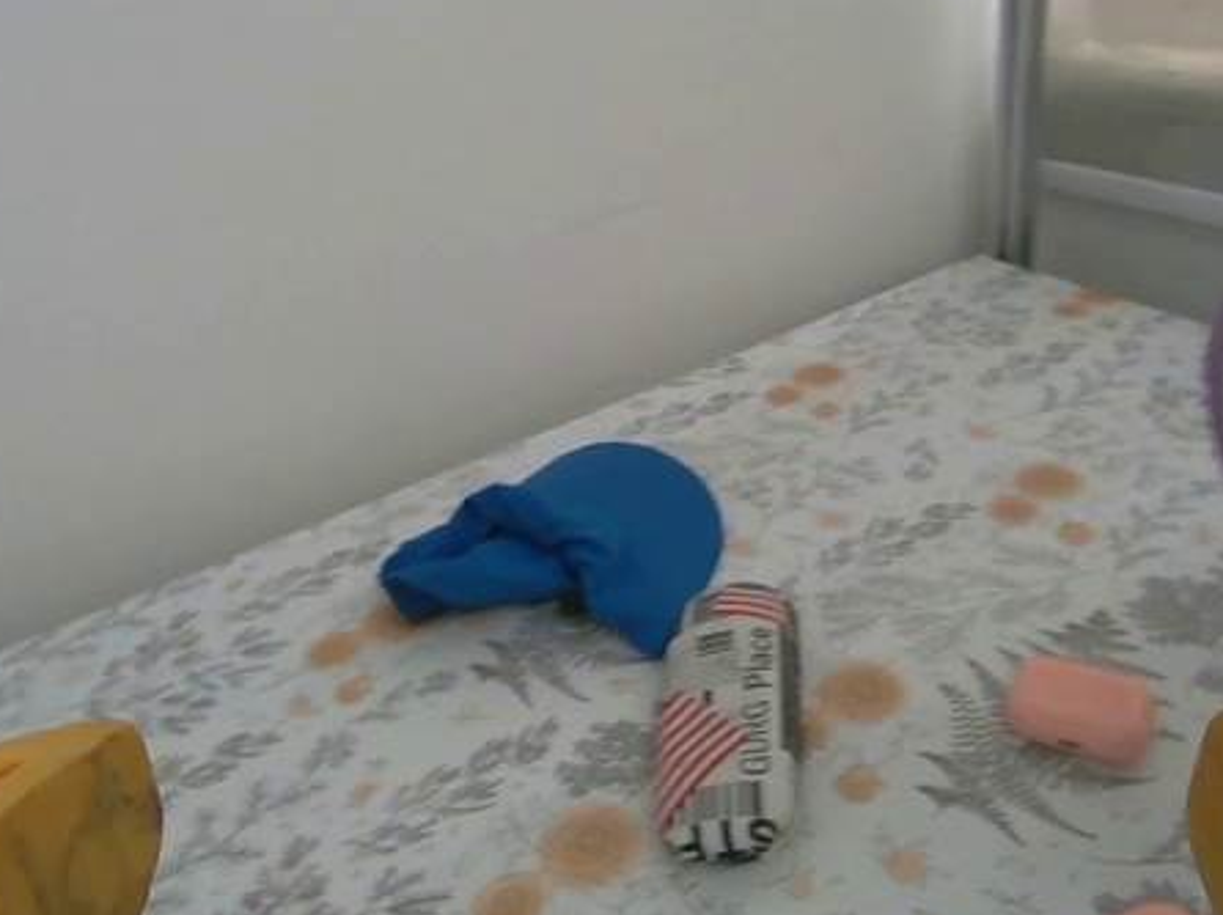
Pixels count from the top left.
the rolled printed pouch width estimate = 2.6 in
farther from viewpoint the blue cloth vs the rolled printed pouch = the blue cloth
